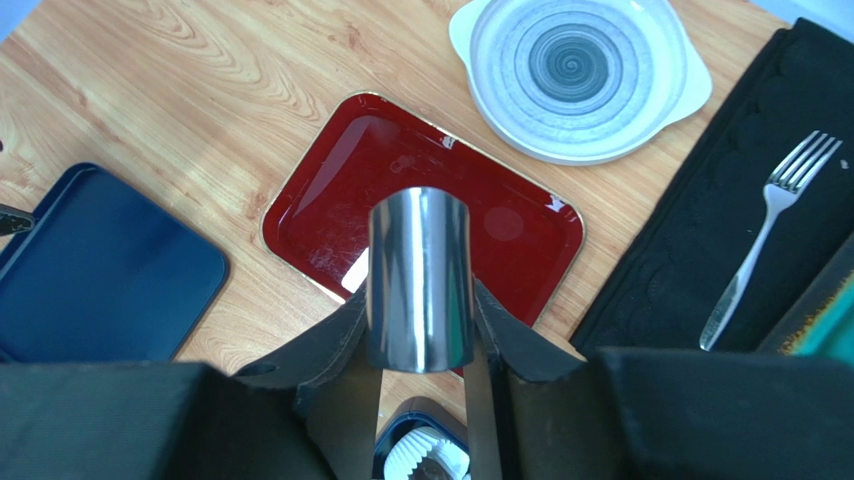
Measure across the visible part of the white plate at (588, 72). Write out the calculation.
Actual size: about 19.9 cm
Edges: (469, 82), (711, 82)
Size in the image = 711 - 469 = 242 px
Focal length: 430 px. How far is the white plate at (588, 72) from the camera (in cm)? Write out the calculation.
Distance = focal length * actual size / size in the image = 430 * 19.9 / 242 = 35.4 cm
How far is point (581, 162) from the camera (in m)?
0.352
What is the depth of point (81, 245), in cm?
39.0
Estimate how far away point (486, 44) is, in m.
0.384
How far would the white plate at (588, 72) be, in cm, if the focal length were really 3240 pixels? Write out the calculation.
Distance = focal length * actual size / size in the image = 3240 * 19.9 / 242 = 266.4 cm
